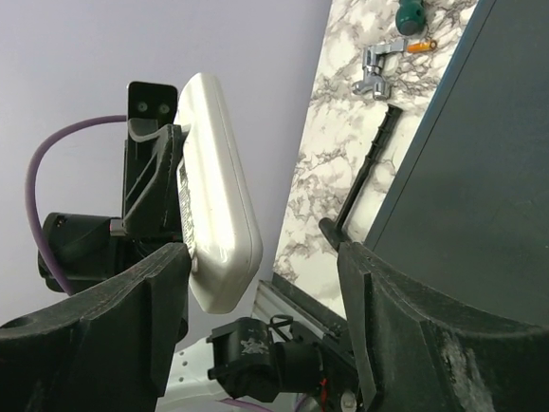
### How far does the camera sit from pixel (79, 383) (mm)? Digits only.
69

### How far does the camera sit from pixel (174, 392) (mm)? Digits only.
434

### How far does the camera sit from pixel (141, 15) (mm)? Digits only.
670

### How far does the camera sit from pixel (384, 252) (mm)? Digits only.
371

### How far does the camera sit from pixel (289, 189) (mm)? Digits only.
785

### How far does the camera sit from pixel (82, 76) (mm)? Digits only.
643

